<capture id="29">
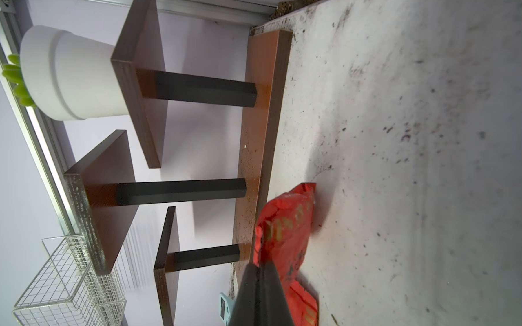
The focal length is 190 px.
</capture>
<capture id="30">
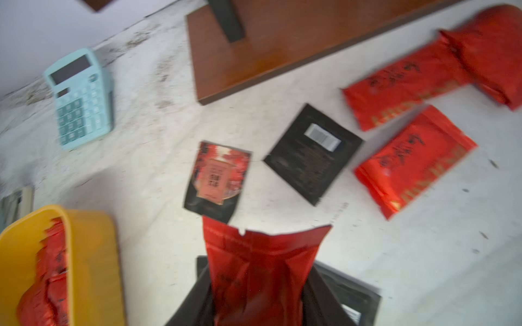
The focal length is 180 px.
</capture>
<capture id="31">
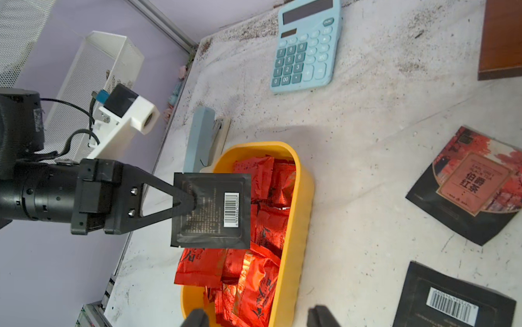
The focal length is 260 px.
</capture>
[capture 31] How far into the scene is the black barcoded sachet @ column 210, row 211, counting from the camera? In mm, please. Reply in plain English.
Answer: In camera coordinates, the black barcoded sachet @ column 210, row 211 has a depth of 284 mm.
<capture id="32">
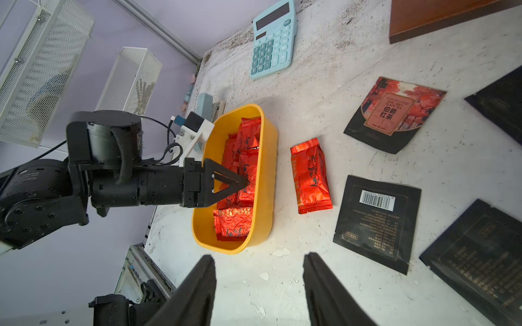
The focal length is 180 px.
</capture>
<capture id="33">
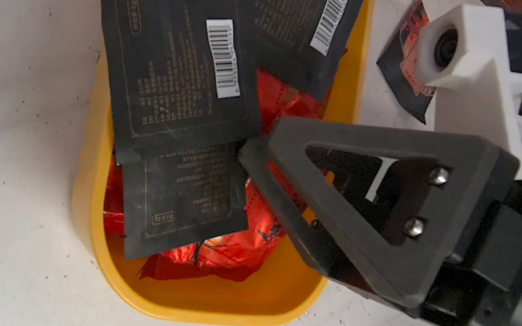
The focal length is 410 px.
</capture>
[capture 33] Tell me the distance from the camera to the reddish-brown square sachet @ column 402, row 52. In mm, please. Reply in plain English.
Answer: The range from the camera to the reddish-brown square sachet @ column 402, row 52 is 436 mm.
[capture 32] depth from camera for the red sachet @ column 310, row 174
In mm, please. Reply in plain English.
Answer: The camera sees the red sachet @ column 310, row 174 at a depth of 281 mm.
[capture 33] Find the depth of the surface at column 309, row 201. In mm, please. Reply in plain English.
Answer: The distance from the camera to the surface at column 309, row 201 is 175 mm.
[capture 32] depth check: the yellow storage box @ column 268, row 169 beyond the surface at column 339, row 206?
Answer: Yes
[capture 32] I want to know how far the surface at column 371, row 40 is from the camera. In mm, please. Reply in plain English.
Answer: The surface at column 371, row 40 lies at roughly 294 mm from the camera.
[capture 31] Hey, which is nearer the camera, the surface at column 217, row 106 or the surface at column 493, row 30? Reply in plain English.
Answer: Checking the surface at column 217, row 106 against the surface at column 493, row 30, the one with less depth is the surface at column 493, row 30.
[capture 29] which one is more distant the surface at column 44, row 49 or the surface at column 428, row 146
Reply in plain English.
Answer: Looking at the surface at column 44, row 49 and the surface at column 428, row 146, the one further back is the surface at column 44, row 49.
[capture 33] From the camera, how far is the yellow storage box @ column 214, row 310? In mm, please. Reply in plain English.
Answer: Seen from the camera, the yellow storage box @ column 214, row 310 lies at a depth of 209 mm.
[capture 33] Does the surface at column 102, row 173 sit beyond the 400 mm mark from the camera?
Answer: No
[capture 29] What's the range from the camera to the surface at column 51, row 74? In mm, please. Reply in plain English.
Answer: The distance between the lens and the surface at column 51, row 74 is 183 mm.
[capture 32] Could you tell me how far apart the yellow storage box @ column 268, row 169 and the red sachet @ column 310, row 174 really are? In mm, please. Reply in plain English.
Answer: The vector from the yellow storage box @ column 268, row 169 to the red sachet @ column 310, row 174 has a length of 68 mm.
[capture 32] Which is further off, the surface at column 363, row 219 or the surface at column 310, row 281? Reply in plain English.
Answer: Between the surface at column 363, row 219 and the surface at column 310, row 281, the object deeper in the scene is the surface at column 363, row 219.
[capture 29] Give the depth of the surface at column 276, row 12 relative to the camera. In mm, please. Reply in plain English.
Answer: The range from the camera to the surface at column 276, row 12 is 325 mm.
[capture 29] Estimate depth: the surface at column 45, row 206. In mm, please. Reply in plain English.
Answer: Judging by eye, the surface at column 45, row 206 is 404 mm from the camera.
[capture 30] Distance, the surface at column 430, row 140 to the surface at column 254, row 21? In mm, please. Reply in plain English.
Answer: distance from the surface at column 430, row 140 to the surface at column 254, row 21 is roughly 251 mm
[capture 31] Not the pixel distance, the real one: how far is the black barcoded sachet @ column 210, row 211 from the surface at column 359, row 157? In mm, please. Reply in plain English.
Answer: The distance from the black barcoded sachet @ column 210, row 211 to the surface at column 359, row 157 is 200 mm.
